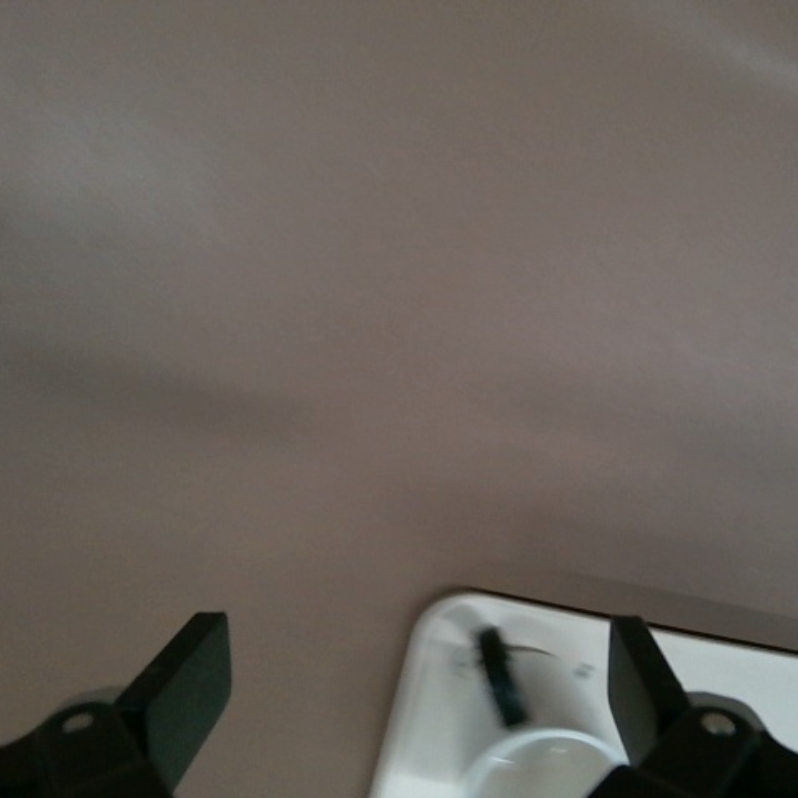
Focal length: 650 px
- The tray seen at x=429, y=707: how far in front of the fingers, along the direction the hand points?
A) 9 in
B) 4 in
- A) 9 in
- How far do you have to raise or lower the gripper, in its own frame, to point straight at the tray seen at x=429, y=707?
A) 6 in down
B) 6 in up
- A) 6 in down
